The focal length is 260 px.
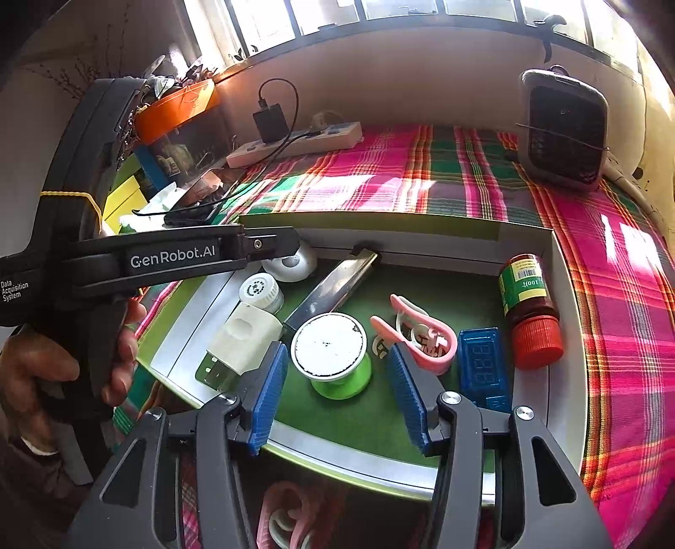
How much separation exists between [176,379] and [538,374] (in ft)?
0.75

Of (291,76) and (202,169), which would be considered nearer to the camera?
(291,76)

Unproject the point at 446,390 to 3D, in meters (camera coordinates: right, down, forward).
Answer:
(0.055, 0.053, 0.114)

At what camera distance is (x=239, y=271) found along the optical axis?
0.21m

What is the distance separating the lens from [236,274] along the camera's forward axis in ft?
0.70

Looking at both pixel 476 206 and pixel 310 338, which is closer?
pixel 310 338

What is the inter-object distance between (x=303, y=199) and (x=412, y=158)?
0.499 feet

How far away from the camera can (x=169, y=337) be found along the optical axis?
157 millimetres

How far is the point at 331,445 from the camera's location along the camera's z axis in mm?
109

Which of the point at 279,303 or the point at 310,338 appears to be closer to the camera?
the point at 310,338

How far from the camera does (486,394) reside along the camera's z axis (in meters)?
0.10

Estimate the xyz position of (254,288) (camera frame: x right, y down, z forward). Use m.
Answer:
(-0.054, 0.003, 0.168)

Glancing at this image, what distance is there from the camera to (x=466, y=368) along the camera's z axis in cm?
10.6

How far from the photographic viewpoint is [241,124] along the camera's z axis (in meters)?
0.53

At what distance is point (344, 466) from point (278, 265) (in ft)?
0.43

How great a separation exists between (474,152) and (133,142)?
0.65 m

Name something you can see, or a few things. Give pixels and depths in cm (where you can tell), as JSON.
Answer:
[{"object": "shiny metal bar", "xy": [333, 286], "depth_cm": 16.3}, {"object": "blue digital display module", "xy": [483, 363], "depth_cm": 10.5}, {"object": "pink plastic clip", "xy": [426, 338], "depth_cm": 12.2}, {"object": "shallow cardboard box", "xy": [561, 270]}, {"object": "red-capped brown bottle", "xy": [527, 303], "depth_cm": 10.1}]

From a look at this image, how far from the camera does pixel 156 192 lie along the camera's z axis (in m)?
0.50
